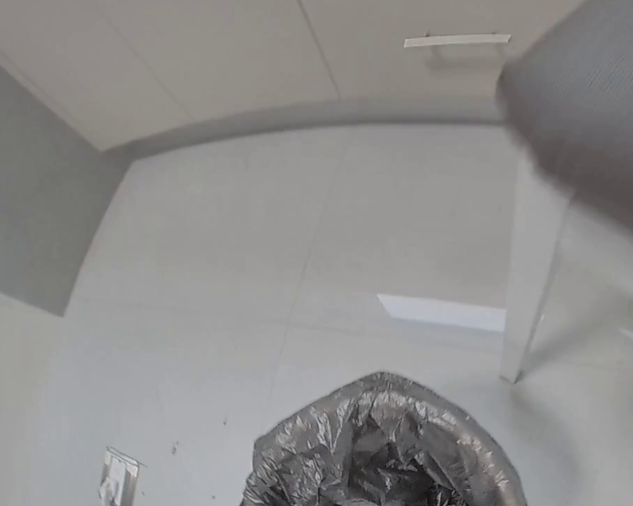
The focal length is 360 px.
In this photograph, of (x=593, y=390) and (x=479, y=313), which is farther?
(x=479, y=313)

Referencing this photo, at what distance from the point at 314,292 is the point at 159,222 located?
524mm

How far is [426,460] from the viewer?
0.245 meters

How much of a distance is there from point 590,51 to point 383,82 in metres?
0.585

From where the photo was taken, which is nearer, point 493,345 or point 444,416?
point 444,416

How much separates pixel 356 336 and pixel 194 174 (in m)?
0.651

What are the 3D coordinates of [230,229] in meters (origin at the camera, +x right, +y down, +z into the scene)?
(-0.182, -0.053, 0.805)

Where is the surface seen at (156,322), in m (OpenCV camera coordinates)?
(-0.350, 0.131, 0.780)

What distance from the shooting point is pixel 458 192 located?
2.017 ft

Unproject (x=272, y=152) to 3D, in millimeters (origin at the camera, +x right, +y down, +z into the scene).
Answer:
(-105, -231, 876)

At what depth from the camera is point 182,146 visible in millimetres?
1077

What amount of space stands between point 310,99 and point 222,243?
1.092 ft

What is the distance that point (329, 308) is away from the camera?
606 millimetres

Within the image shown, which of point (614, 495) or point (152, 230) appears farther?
point (152, 230)

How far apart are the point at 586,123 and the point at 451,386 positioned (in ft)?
1.483

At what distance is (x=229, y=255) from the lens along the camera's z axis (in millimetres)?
770

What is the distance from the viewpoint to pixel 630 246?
110 millimetres

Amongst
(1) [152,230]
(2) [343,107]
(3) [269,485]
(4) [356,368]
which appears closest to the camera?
(3) [269,485]

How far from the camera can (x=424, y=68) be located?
22.34 inches

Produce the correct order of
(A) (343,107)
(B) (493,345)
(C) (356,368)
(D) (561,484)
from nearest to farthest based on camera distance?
(D) (561,484) → (B) (493,345) → (C) (356,368) → (A) (343,107)

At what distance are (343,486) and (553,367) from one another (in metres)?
0.344

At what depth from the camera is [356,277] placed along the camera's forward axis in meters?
0.612

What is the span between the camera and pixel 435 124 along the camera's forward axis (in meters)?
0.719
